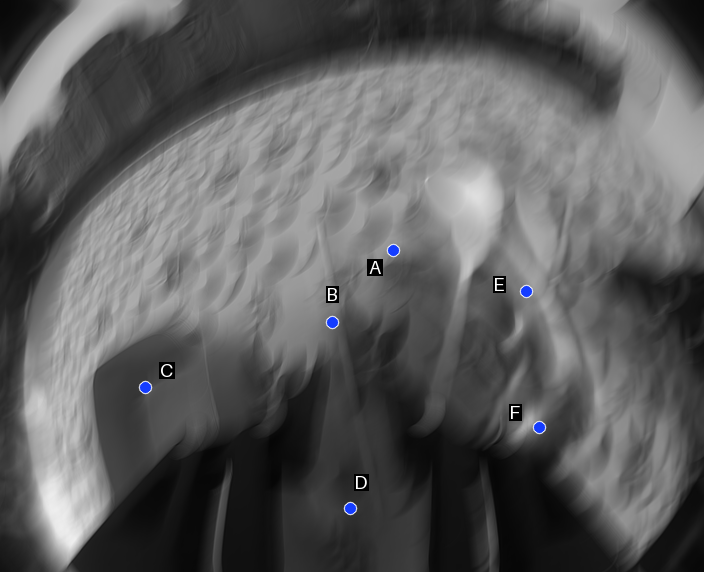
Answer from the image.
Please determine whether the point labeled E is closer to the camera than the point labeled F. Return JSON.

{"answer": false}

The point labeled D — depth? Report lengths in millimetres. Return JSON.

{"answer_mm": 116}

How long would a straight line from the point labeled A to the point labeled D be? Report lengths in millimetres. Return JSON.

{"answer_mm": 163}

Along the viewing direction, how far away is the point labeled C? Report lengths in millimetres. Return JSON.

{"answer_mm": 161}

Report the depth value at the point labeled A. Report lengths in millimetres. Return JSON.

{"answer_mm": 179}

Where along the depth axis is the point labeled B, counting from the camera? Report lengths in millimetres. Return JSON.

{"answer_mm": 165}

